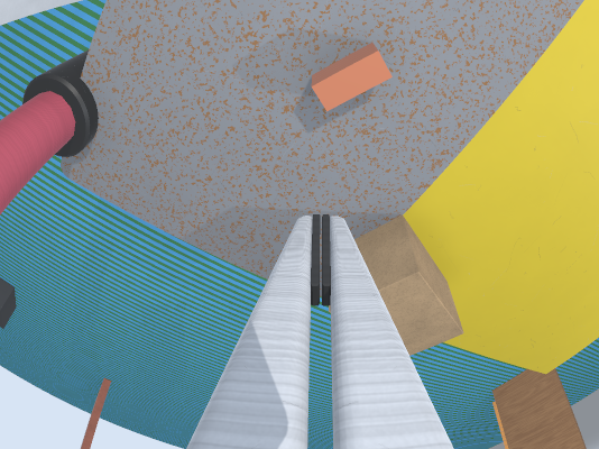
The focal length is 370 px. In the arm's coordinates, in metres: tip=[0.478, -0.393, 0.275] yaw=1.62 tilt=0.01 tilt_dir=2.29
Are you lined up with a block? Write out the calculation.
Block: pixel (350, 76)
Spot straight below the gripper: (319, 54)
Offset right in the image ≈ 0.023 m
Offset up in the image ≈ -0.010 m
Image right, in the arm's axes = (cos(yaw), sin(yaw)) = (cos(1.62), sin(1.62)) = (-0.049, 0.999)
Image up, in the arm's axes = (-sin(yaw), cos(yaw)) = (-0.999, -0.049)
Move = offset right · image right + offset up · image up = 0.023 · (-0.049, 0.999) + (-0.010) · (-0.999, -0.049) = (0.009, 0.023) m
New position = tip + move = (0.478, -0.393) + (0.009, 0.023) = (0.487, -0.370) m
Distance to move = √(0.009² + 0.023²) = 0.025 m
Lined up (within 0.02 m)? 0.025 ≥ 0.02, so no
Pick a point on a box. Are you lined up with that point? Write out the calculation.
Box: pixel (409, 285)
Spot straight below the gripper: (319, 54)
Offset right in the image ≈ 0.082 m
Offset up in the image ≈ -0.182 m
Image right, in the arm's axes = (cos(yaw), sin(yaw)) = (cos(1.62), sin(1.62)) = (-0.049, 0.999)
Image up, in the arm's axes = (-sin(yaw), cos(yaw)) = (-0.999, -0.049)
Move = offset right · image right + offset up · image up = 0.082 · (-0.049, 0.999) + (-0.182) · (-0.999, -0.049) = (0.178, 0.091) m
New position = tip + move = (0.478, -0.393) + (0.178, 0.091) = (0.656, -0.302) m
Distance to move = √(0.178² + 0.091²) = 0.200 m
Lined up (within 0.02 m)? 0.200 ≥ 0.02, so no
